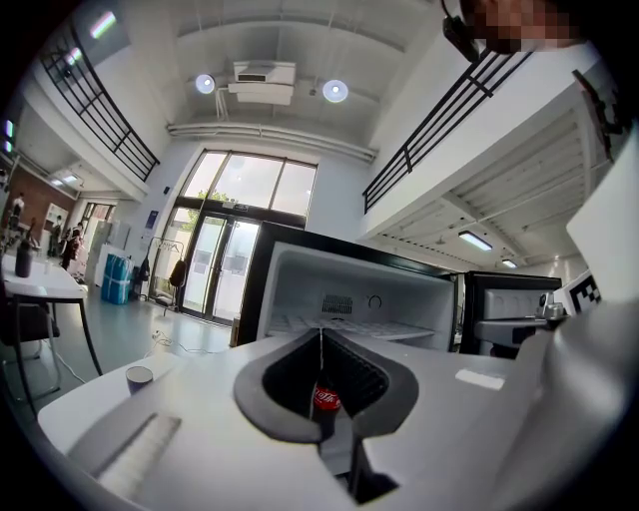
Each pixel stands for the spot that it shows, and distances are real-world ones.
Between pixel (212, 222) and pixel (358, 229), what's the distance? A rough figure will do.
In the real scene, pixel (212, 222) and pixel (358, 229) are separated by 3.5 m, point to point.
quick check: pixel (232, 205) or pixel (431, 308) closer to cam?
Of pixel (431, 308) and pixel (232, 205), the one nearer the lens is pixel (431, 308).
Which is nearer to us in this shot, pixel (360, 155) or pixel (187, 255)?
Out of pixel (360, 155) and pixel (187, 255), closest to the camera is pixel (187, 255).
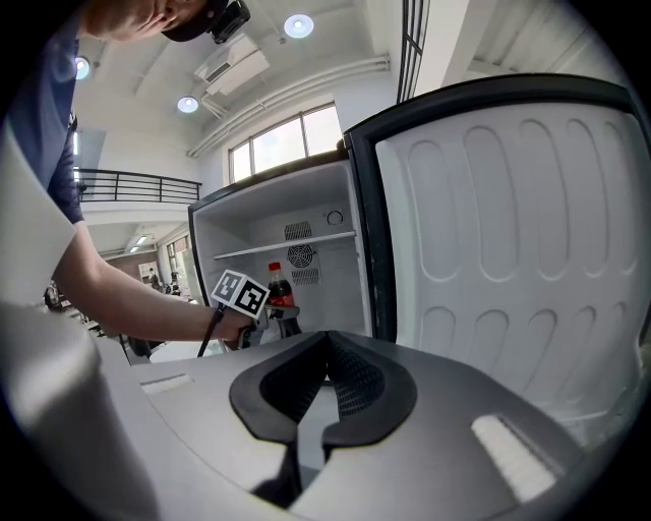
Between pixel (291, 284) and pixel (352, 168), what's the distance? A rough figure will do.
In the real scene, pixel (291, 284) and pixel (352, 168) are separated by 0.4 m, point to point.
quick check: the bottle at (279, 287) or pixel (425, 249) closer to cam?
Of pixel (425, 249) and the bottle at (279, 287), the one nearer the lens is pixel (425, 249).
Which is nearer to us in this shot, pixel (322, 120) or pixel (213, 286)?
Out of pixel (322, 120) and pixel (213, 286), closest to the camera is pixel (213, 286).
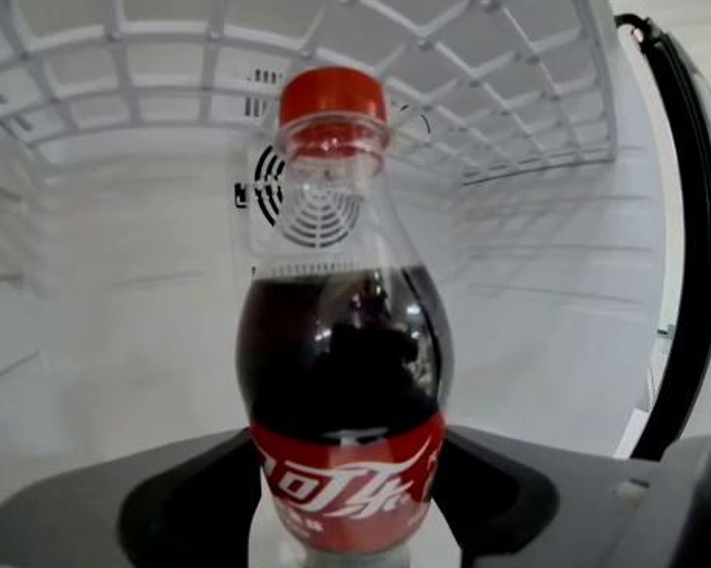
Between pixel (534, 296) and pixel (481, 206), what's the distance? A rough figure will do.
In the real scene, pixel (534, 296) and pixel (481, 206) are separated by 0.1 m, point to point.
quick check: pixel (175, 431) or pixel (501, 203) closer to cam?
Of pixel (501, 203) and pixel (175, 431), the one nearer the lens is pixel (175, 431).
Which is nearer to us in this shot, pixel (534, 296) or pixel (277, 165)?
Out of pixel (534, 296) and pixel (277, 165), closest to the camera is pixel (277, 165).
